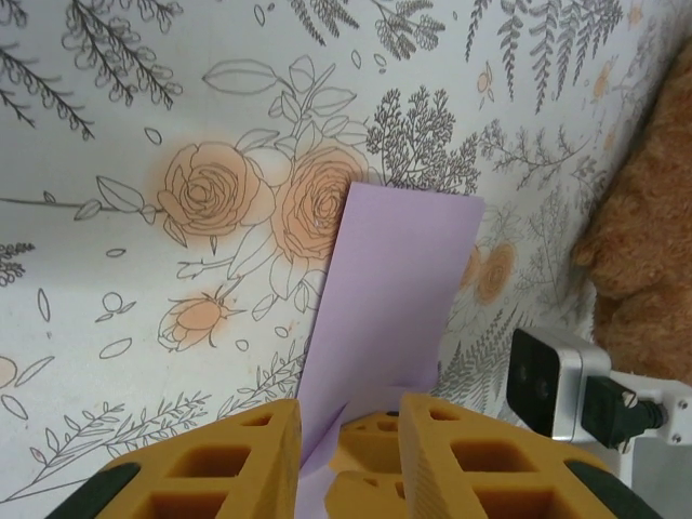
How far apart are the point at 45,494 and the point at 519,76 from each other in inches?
9.13

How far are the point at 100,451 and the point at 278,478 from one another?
8.2 centimetres

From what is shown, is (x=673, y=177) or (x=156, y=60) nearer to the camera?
(x=156, y=60)

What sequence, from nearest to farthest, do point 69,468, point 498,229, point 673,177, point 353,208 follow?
point 69,468
point 353,208
point 498,229
point 673,177

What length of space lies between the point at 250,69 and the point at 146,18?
0.026 m

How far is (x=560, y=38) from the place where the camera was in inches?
8.03

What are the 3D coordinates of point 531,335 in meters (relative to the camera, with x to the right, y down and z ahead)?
(0.089, 0.036, 0.199)

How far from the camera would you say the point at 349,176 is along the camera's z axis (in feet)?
0.479

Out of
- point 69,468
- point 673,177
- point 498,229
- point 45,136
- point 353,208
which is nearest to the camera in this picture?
point 45,136

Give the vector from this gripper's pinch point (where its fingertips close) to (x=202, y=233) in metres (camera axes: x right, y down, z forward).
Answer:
(-0.040, -0.042, 0.024)

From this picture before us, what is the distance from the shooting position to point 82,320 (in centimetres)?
10.5

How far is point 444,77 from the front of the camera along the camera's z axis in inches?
6.28

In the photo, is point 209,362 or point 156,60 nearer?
point 156,60

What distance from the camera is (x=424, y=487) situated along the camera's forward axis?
68 mm

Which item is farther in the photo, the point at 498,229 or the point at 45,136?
the point at 498,229

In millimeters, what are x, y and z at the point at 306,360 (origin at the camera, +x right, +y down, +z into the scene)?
(-14, 39, 167)

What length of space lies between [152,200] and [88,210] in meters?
0.015

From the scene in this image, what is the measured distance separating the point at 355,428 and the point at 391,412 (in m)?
0.032

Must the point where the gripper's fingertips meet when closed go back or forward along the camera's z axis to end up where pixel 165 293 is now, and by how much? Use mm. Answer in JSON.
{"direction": "forward", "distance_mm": 23}

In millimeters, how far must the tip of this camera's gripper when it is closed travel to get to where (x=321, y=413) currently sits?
99

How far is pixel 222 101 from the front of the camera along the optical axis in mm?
108

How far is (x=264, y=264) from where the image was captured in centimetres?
13.6

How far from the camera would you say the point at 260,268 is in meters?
0.135

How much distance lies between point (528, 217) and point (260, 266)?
0.184 m

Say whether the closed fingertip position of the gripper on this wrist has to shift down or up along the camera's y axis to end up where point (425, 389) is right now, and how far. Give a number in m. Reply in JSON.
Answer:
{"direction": "down", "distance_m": 0.040}

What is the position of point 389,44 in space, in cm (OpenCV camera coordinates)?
(1.6, -6.9, 13.6)

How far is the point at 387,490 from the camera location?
158 mm
